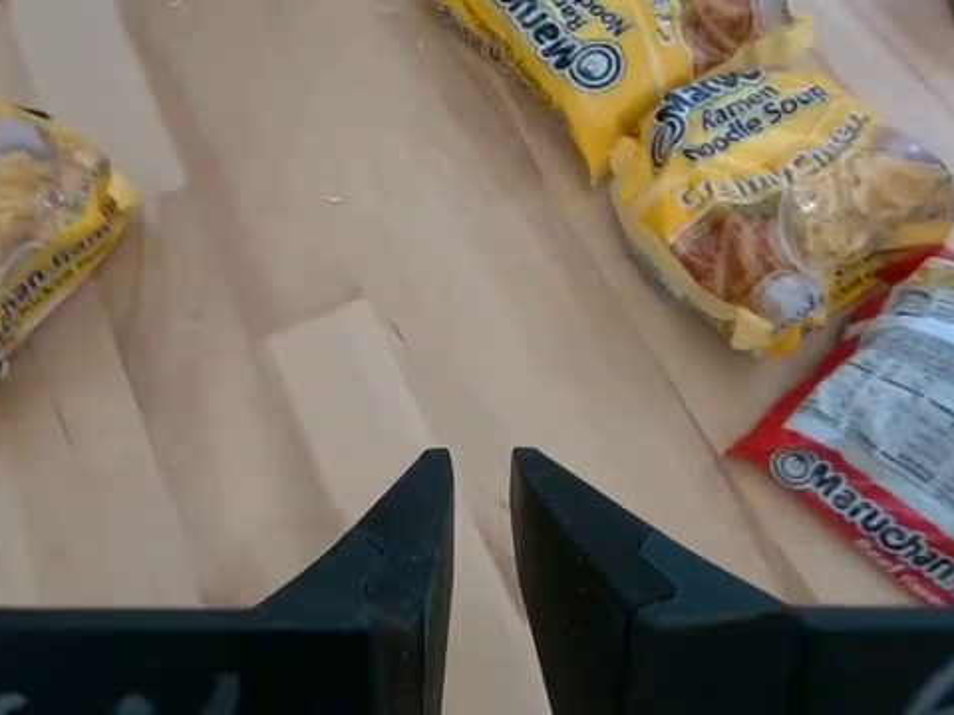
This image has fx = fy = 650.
Operator: If someone blew on the red-and-white packet at (915, 437) from the side facing away from the middle of the photo, which way would it drift in the image, right or left?
A: left B: right
Robot: A
Operator: Would the test x > width / 2 evaluate to true for the yellow noodle packet at (786, 205)?
A: no B: yes
Robot: B
